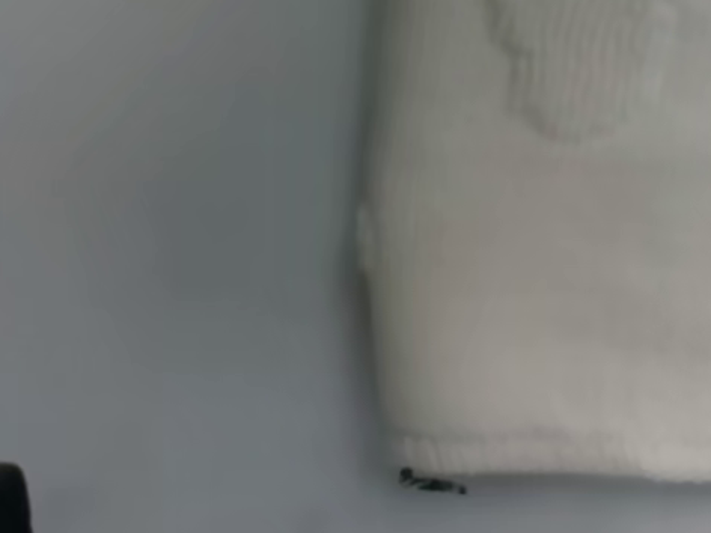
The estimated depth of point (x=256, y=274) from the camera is 15.6 centimeters.
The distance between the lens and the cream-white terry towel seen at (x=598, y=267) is 15.1 centimeters.
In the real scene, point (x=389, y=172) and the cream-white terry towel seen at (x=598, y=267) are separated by 3.8 centimeters, point to point.
